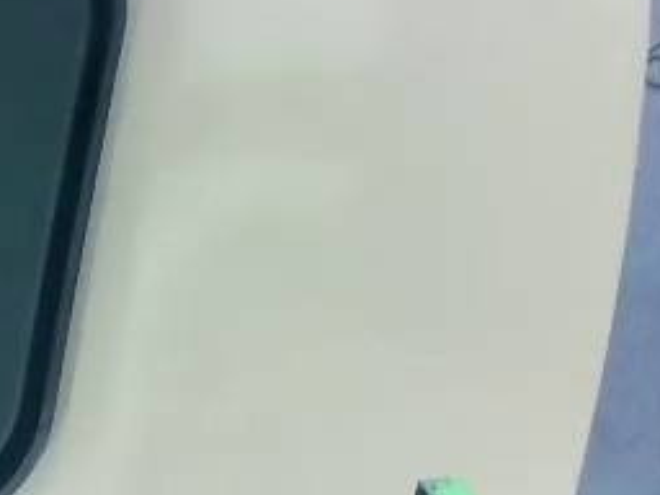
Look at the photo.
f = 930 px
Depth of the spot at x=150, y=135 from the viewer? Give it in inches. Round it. ~14 in.
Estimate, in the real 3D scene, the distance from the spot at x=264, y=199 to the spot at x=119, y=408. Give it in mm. ~103 mm.
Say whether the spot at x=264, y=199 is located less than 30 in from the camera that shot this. Yes.
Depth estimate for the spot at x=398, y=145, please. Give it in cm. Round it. ~39 cm.
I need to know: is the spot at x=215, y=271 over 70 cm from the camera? No.
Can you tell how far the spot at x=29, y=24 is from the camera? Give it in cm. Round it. ~35 cm.
